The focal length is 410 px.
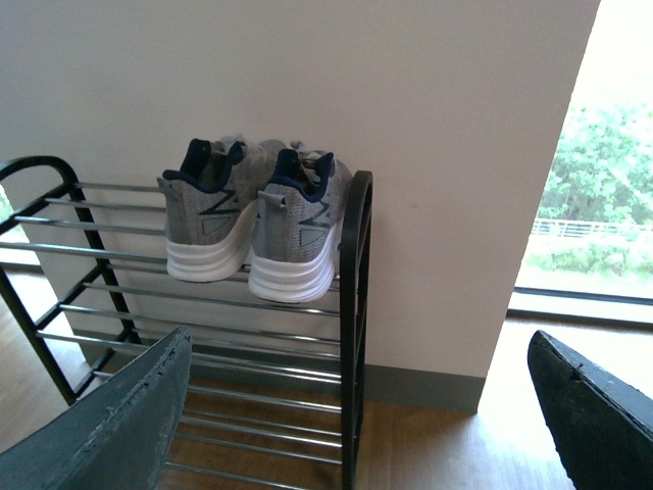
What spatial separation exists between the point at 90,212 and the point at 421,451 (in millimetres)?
744

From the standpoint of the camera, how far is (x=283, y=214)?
34.0 centimetres

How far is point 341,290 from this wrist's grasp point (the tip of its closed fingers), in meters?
0.335

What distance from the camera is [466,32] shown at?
0.464 meters

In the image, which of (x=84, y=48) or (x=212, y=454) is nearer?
(x=84, y=48)

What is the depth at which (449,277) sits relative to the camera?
65.8cm

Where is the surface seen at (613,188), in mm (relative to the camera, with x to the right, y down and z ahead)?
(745, -160, 1045)

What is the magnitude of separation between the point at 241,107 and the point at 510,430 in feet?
2.611

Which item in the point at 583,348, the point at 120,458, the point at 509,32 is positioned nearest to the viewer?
the point at 120,458

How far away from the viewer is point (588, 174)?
103.0 centimetres

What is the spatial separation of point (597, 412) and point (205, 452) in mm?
862

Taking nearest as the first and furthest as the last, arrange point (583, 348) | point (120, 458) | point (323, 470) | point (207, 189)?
point (120, 458), point (207, 189), point (323, 470), point (583, 348)

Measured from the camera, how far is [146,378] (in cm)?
7.7

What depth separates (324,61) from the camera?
0.502 m

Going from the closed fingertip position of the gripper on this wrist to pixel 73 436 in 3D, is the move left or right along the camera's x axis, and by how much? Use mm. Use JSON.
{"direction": "left", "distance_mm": 48}

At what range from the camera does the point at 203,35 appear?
19.85 inches

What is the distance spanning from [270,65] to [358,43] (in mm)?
113

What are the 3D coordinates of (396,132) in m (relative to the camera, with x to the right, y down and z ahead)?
(0.092, -0.156, 0.538)

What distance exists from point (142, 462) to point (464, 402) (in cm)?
87.4

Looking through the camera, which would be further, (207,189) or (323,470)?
(323,470)

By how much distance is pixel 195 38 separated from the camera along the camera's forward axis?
0.507 meters

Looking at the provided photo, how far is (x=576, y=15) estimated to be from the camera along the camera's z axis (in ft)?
1.445

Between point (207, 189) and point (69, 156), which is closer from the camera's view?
point (207, 189)

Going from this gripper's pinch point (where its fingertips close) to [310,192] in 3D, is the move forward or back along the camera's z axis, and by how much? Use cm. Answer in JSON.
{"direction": "forward", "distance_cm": 27.4}

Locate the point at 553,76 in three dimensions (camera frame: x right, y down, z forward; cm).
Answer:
(26.8, -20.6, 47.6)

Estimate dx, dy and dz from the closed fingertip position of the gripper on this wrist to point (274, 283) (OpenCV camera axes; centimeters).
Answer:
(-5.5, 0.8, 27.1)

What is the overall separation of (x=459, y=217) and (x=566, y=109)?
0.622 feet
